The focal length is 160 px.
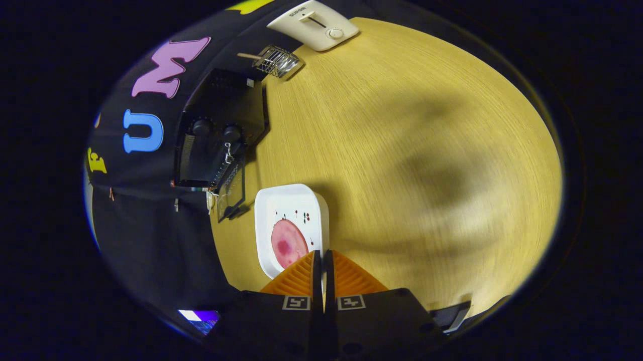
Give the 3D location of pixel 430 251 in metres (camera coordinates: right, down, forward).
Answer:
(0.109, 0.077, 0.134)

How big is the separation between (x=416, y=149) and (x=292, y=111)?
220 millimetres

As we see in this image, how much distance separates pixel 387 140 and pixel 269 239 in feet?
0.769

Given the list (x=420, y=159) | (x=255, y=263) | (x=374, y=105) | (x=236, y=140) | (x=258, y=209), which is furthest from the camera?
(x=255, y=263)

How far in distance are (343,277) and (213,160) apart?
0.412 metres

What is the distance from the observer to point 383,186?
6.70 inches

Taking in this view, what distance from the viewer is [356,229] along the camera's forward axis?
0.621 feet

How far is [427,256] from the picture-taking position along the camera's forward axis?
13.5 centimetres

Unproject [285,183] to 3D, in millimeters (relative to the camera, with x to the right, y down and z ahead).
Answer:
(-67, -7, 268)

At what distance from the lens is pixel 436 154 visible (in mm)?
133

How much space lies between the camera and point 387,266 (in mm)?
162

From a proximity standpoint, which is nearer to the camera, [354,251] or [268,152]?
[354,251]

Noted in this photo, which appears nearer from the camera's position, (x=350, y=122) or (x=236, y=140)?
(x=350, y=122)

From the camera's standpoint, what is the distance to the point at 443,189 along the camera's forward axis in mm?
130

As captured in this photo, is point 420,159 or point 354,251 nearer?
point 420,159

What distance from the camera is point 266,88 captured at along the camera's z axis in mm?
345

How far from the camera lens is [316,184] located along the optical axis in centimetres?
22.7

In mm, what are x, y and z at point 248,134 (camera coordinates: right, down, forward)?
(-161, -127, 300)

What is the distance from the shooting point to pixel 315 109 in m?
0.228

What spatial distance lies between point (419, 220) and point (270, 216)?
0.683ft

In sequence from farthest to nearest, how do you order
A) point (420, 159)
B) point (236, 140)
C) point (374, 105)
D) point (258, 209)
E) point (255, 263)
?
point (255, 263), point (236, 140), point (258, 209), point (374, 105), point (420, 159)

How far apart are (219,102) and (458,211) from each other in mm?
429

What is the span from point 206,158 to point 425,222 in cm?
45.1
